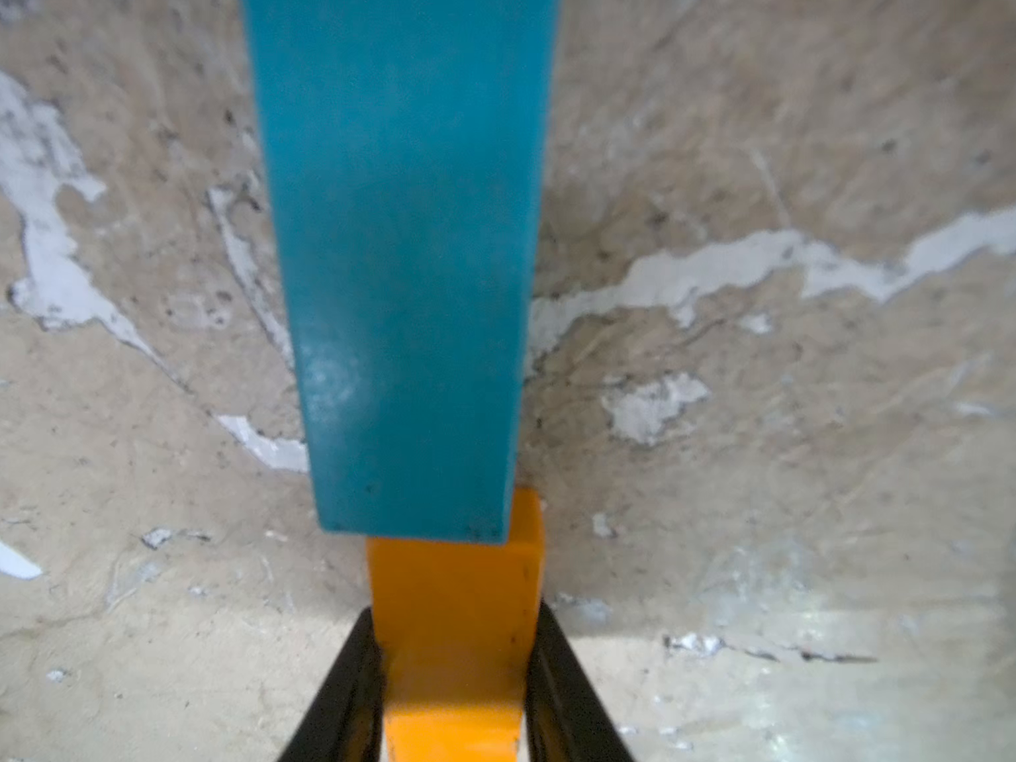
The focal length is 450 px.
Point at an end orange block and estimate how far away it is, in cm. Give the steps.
Position in the image: (455, 576)
Edge pixels: (377, 642), (535, 628)
Size in pixels = √((535 - 377)² + (642 - 628)²) = 159 px
Physical size ≈ 2.8 cm
Distance from the camera = focal length · physical size / size in pixels = 450 · 2.8 / 159 = 7.9 cm
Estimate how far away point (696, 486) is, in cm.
7.8
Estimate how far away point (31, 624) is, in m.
0.11
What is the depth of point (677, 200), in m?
0.06
